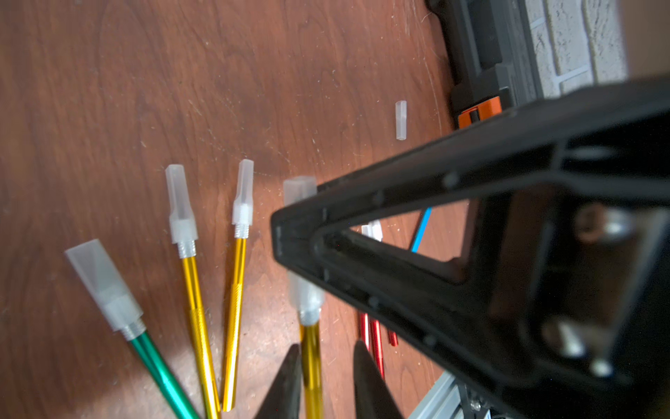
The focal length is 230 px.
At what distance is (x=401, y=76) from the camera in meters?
0.297

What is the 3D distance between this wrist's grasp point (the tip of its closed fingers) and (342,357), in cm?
11.7

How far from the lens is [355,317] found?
209mm

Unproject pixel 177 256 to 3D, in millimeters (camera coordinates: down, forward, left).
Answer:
(21, 134, 86)

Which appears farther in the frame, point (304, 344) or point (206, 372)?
point (206, 372)

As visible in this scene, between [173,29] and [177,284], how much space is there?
0.145m

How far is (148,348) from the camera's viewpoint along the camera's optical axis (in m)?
0.117

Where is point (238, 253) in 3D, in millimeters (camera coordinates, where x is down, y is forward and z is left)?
(22, 146, 56)

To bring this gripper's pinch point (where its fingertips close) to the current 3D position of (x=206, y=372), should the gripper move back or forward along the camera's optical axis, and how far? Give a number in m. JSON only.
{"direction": "forward", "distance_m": 0.036}

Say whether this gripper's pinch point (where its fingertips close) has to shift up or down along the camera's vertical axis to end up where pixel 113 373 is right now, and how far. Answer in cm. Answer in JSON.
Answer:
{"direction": "down", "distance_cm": 2.1}

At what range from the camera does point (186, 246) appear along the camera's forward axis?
13.0 centimetres

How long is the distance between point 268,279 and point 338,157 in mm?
118

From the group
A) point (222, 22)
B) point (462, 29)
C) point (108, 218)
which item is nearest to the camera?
point (108, 218)

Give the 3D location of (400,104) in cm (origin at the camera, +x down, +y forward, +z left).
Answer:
(-12.1, 27.4, -8.3)

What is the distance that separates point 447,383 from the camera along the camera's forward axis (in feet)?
0.932

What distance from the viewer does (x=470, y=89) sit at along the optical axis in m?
0.338

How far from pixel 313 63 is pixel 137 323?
0.713 ft

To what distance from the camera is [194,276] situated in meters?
0.132

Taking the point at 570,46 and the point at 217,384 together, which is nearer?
the point at 217,384

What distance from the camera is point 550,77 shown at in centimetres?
46.3

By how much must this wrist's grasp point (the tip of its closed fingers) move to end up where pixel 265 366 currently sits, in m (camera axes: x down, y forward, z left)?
(0.043, 0.062, 0.043)

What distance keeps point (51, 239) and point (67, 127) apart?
50 mm

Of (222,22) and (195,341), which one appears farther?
(222,22)

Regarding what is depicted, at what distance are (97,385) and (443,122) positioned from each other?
1.391 feet

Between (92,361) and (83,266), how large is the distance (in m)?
0.042

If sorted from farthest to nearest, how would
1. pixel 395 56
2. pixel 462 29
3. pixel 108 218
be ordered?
pixel 462 29
pixel 395 56
pixel 108 218

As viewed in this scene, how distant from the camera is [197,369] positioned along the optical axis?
13.4 cm
